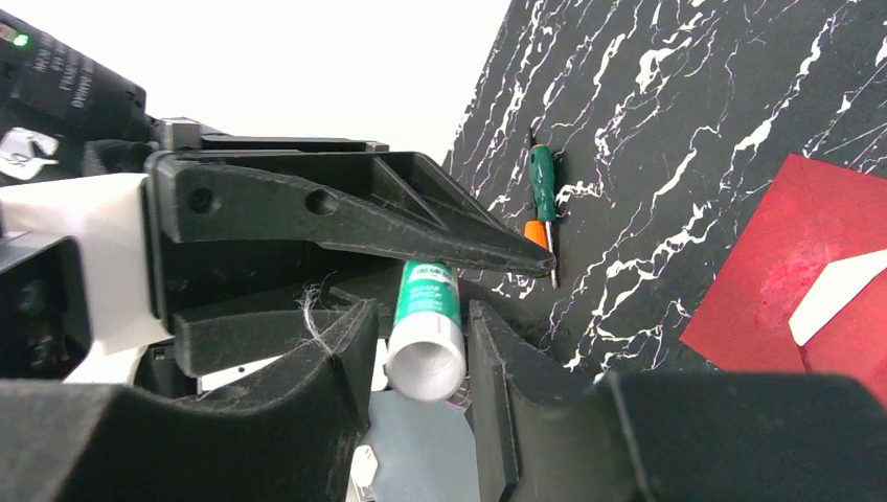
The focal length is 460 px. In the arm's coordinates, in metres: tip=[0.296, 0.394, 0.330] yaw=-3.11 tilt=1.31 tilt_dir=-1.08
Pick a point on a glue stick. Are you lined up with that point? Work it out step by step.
Glue stick: pixel (426, 345)
Where the gripper would land if lowered straight down: (803, 319)
Error right in the picture ≈ 0.014 m, after correcting for the viewing angle (in raw pixels, the point is left of the landing spot)
Error up in the picture ≈ -0.011 m
Picture right, in the arm's axes = (cos(yaw), sin(yaw)) = (cos(-3.11), sin(-3.11)) = (-1.000, -0.032)
Picture up, in the arm's axes = (-sin(yaw), cos(yaw)) = (0.032, -1.000)
Move = error right × picture right + error up × picture up = 0.014 × (-1.000, -0.032) + (-0.011) × (0.032, -1.000) = (-0.014, 0.011) m
Goal = tip + move = (0.296, 0.394) + (-0.014, 0.011) = (0.282, 0.405) m
Length of the move = √((-0.014)² + 0.011²) = 0.018 m
Lined up (within 0.02 m)? 0.018 < 0.02, so yes
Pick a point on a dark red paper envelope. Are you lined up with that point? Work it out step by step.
Dark red paper envelope: pixel (817, 225)
Where the gripper would land if lowered straight down: (803, 319)
Error right in the picture ≈ 0.016 m
Error up in the picture ≈ 0.064 m
Picture right, in the arm's axes = (cos(yaw), sin(yaw)) = (cos(-3.11), sin(-3.11)) = (-1.000, -0.032)
Picture up, in the arm's axes = (-sin(yaw), cos(yaw)) = (0.032, -1.000)
Move = error right × picture right + error up × picture up = 0.016 × (-1.000, -0.032) + 0.064 × (0.032, -1.000) = (-0.014, -0.065) m
Goal = tip + move = (0.296, 0.394) + (-0.014, -0.065) = (0.282, 0.329) m
Length of the move = √((-0.014)² + (-0.065)²) = 0.066 m
Lined up (within 0.02 m)? 0.066 ≥ 0.02, so no
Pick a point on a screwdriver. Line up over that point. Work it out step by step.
Screwdriver: pixel (540, 154)
Where the gripper would land if lowered straight down: (803, 319)
Error right in the picture ≈ -0.216 m
Error up in the picture ≈ 0.190 m
Picture right, in the arm's axes = (cos(yaw), sin(yaw)) = (cos(-3.11), sin(-3.11)) = (-1.000, -0.032)
Picture up, in the arm's axes = (-sin(yaw), cos(yaw)) = (0.032, -1.000)
Move = error right × picture right + error up × picture up = -0.216 × (-1.000, -0.032) + 0.190 × (0.032, -1.000) = (0.222, -0.183) m
Goal = tip + move = (0.296, 0.394) + (0.222, -0.183) = (0.518, 0.211) m
Length of the move = √(0.222² + (-0.183)²) = 0.288 m
Lined up to begin with (within 0.02 m)? 0.288 ≥ 0.02, so no
